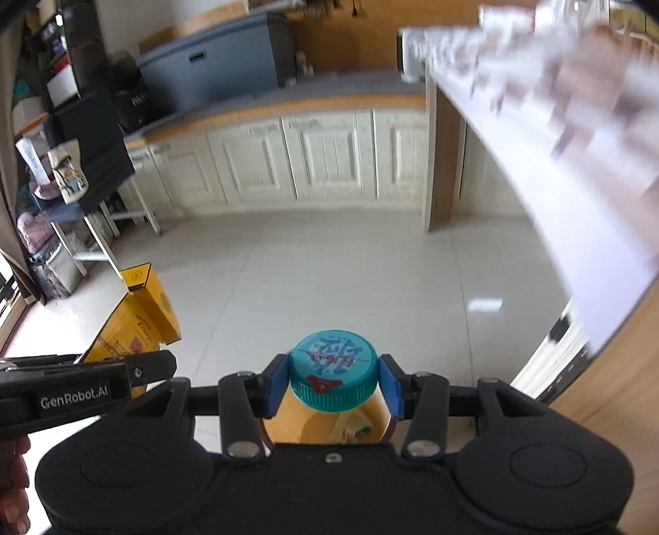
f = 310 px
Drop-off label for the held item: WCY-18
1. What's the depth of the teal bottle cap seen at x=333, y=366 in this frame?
The camera is 5.2 in from the teal bottle cap seen at x=333, y=366.
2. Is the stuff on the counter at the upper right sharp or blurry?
Blurry
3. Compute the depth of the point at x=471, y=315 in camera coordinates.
The depth is 34.1 in.
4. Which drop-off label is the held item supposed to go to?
The held item should go to WCY-18.
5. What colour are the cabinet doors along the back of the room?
White / off-white
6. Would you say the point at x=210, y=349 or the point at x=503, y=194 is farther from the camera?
That's the point at x=503, y=194.
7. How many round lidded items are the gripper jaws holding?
One
